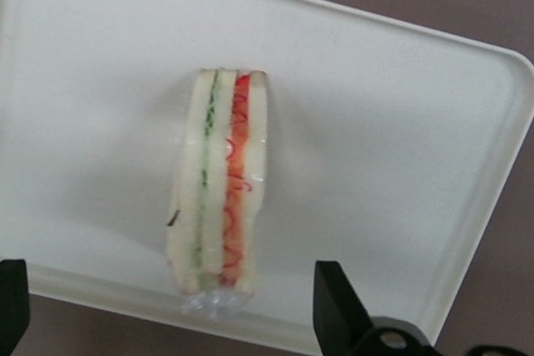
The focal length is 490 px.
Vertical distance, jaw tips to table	19 cm
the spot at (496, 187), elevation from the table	0 cm
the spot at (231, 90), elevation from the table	3 cm
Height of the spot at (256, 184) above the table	7 cm
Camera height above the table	34 cm
